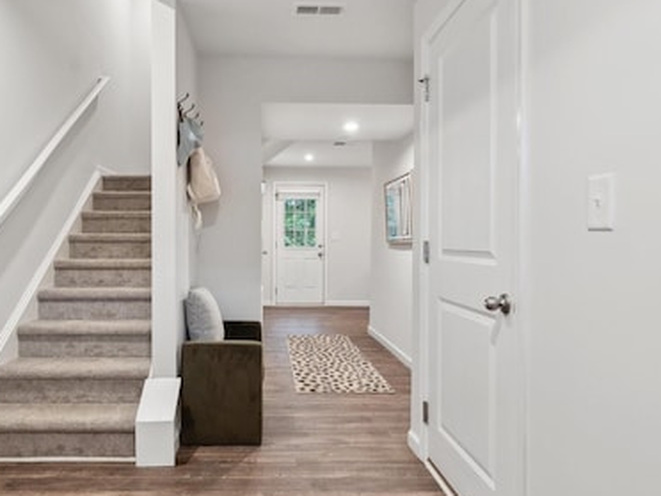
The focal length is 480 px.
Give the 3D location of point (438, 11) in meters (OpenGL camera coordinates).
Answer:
(0.48, 1.10, -2.34)

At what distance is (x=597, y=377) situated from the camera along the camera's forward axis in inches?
51.0

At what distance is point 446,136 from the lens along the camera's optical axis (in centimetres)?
222

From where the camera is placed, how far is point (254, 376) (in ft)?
8.40

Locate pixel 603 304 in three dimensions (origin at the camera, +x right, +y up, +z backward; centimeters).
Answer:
(64, -14, -128)

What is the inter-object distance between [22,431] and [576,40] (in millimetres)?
2707

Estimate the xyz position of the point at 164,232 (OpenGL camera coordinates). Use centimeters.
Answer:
(-89, 9, -246)

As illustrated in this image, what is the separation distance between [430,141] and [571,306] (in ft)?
4.02

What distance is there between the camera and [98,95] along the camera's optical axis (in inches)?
156

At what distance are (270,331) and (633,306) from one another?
5.04 metres

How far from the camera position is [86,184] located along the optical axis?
12.4ft

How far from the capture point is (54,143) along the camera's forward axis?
299cm

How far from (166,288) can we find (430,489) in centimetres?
157

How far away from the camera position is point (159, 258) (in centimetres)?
247

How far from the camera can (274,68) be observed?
137 inches

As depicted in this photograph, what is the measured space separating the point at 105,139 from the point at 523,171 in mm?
3895

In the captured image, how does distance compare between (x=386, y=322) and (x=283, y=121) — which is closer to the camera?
(x=283, y=121)

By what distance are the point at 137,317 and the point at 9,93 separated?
153 cm

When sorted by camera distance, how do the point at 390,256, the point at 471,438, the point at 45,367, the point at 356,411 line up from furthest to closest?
the point at 390,256, the point at 356,411, the point at 45,367, the point at 471,438

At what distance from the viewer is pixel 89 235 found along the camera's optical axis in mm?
3358

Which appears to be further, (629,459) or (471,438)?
(471,438)

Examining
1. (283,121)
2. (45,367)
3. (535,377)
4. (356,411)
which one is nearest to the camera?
(535,377)

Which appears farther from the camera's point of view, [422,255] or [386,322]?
[386,322]
